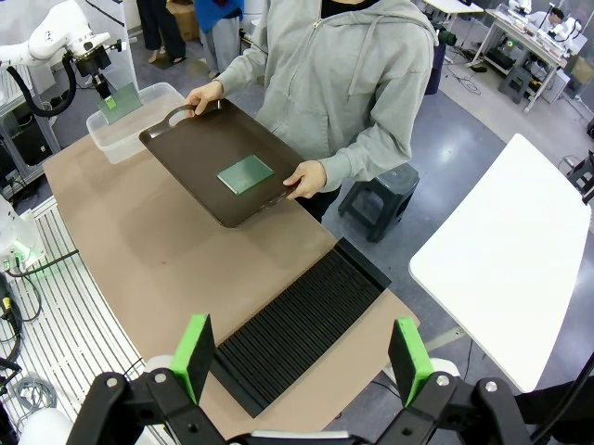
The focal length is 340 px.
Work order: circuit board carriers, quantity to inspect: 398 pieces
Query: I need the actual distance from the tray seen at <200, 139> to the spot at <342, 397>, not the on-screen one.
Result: 733 mm
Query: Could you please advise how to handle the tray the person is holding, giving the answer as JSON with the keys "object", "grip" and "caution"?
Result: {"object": "brown tray", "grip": "hold it by the handles at both ends", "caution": "keep it level so the green item on it does not slide off"}
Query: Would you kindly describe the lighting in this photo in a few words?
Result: Bright indoor lighting.
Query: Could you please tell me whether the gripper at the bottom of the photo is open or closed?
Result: It is open.
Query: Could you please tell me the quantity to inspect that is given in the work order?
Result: 398 pieces
